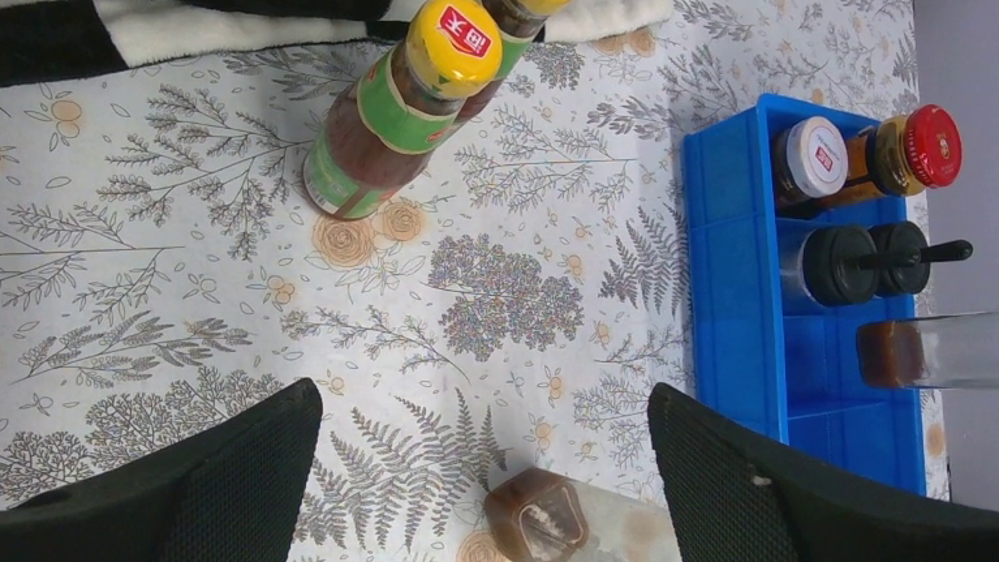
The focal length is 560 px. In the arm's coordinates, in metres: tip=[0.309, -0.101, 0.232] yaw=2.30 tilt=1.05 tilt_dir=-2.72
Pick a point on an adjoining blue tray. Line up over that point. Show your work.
Adjoining blue tray: pixel (776, 364)
Where the gripper would land: (319, 380)
Gap right in the image ≈ 0.313 m
Gap up in the image ≈ 0.011 m
Image right, in the arm's axes = (cos(yaw), sin(yaw)) = (cos(2.30), sin(2.30)) = (-0.666, 0.746)
Image up, in the arm's axes = (-sin(yaw), cos(yaw)) = (-0.746, -0.666)
Move = gap right × image right + gap up × image up = 0.313 × (-0.666, 0.746) + 0.011 × (-0.746, -0.666) = (-0.217, 0.226) m
New position = tip + move = (0.309, -0.101) + (-0.217, 0.226) = (0.092, 0.125) m
Distance to move = √((-0.217)² + 0.226²) = 0.313 m
Already lined up (within 0.02 m)? 0.313 ≥ 0.02, so no
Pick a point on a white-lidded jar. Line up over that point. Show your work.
White-lidded jar: pixel (806, 149)
Where the gripper would land: (319, 380)
Gap right in the image ≈ 0.329 m
Gap up in the image ≈ 0.173 m
Image right, in the arm's axes = (cos(yaw), sin(yaw)) = (cos(2.30), sin(2.30)) = (-0.666, 0.746)
Image up, in the arm's axes = (-sin(yaw), cos(yaw)) = (-0.746, -0.666)
Move = gap right × image right + gap up × image up = 0.329 × (-0.666, 0.746) + 0.173 × (-0.746, -0.666) = (-0.348, 0.130) m
New position = tip + move = (0.309, -0.101) + (-0.348, 0.130) = (-0.039, 0.029) m
Distance to move = √((-0.348)² + 0.130²) = 0.371 m
Already lined up (within 0.02 m)? 0.371 ≥ 0.02, so no
